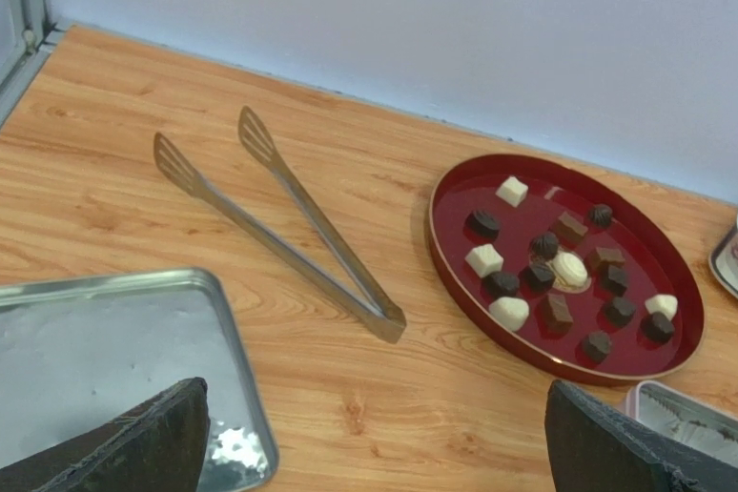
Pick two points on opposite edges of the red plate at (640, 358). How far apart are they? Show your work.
Physical size: about 29.9 cm
Edge pixels: (436, 187), (690, 357)
Size in pixels = sqrt((690 - 436)^2 + (357 - 187)^2) = 306 px
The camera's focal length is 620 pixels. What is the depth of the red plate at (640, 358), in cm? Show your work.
Depth = focal length * physical size / size in pixels = 620 * 29.9 / 306 = 60.6 cm
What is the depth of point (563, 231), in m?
0.665
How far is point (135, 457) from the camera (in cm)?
10.4
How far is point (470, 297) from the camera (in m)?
0.536
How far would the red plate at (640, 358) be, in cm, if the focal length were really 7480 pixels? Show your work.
Depth = focal length * physical size / size in pixels = 7480 * 29.9 / 306 = 730.9 cm
